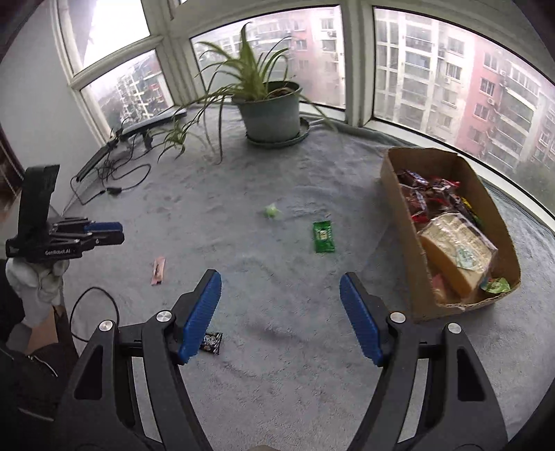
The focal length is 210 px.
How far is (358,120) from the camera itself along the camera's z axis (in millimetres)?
430

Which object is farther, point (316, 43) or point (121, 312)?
point (316, 43)

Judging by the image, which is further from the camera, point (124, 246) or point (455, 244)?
point (124, 246)

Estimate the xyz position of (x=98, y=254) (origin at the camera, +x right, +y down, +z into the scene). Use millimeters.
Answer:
(-381, 74, 328)

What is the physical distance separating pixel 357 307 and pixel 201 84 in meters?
0.950

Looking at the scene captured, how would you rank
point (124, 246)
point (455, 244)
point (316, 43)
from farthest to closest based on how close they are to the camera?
point (316, 43), point (124, 246), point (455, 244)

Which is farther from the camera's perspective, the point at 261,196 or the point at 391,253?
the point at 261,196

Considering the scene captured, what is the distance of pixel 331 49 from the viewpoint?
36.9cm

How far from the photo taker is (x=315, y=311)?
22.5cm

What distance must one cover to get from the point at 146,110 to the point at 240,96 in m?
0.847

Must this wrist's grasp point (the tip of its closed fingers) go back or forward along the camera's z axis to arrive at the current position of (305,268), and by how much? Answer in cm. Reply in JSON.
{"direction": "forward", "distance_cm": 13.2}

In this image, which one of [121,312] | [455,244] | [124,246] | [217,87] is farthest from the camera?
[217,87]

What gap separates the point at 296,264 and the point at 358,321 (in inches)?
7.31

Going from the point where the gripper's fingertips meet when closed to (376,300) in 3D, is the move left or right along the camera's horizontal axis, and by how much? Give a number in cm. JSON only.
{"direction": "right", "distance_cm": 4.3}

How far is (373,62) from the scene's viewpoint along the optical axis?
0.327 meters

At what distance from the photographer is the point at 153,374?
42mm

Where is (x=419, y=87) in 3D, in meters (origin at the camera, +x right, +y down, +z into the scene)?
(0.295, -0.275, 0.310)

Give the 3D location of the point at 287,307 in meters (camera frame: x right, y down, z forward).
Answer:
(0.010, 0.102, 0.233)

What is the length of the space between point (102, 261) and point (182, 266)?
8.50 inches

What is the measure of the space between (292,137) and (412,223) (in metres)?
0.324

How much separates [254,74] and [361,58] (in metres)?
0.220

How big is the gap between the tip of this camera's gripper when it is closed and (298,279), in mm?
131

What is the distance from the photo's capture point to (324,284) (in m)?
0.244

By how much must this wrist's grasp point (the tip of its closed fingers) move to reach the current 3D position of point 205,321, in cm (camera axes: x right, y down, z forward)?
(-3.4, 0.9, -4.5)

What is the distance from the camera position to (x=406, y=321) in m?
0.066

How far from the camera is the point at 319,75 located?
446 mm

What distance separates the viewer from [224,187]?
1.265 ft
